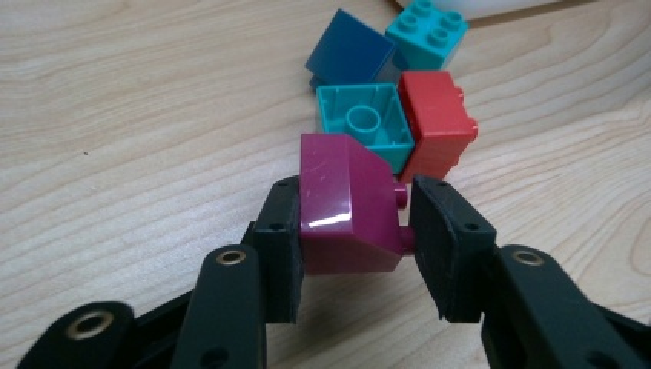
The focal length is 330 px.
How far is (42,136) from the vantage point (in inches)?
5.39

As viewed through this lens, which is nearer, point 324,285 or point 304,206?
point 304,206

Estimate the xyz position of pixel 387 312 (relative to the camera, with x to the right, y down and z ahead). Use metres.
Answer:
(0.021, 0.043, 0.113)

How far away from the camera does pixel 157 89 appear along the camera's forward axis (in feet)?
0.504

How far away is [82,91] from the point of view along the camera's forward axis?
0.150 meters

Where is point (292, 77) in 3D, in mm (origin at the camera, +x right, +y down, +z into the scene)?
(-16, -53, 164)

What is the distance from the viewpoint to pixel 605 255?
129 mm

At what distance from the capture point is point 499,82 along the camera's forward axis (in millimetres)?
174

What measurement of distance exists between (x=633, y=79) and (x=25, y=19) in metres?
0.325

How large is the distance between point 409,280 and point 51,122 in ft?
0.525

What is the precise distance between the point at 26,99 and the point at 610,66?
0.974ft

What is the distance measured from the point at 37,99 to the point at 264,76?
100mm

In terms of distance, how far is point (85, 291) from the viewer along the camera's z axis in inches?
4.30

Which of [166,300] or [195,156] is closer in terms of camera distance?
[166,300]

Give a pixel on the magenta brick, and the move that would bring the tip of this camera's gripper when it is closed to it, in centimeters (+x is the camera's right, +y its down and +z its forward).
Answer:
[346,206], offset (-0.5, -0.3, -3.9)

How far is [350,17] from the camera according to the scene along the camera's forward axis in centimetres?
14.0

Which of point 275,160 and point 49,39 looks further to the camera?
point 49,39

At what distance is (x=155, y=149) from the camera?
13.8 cm
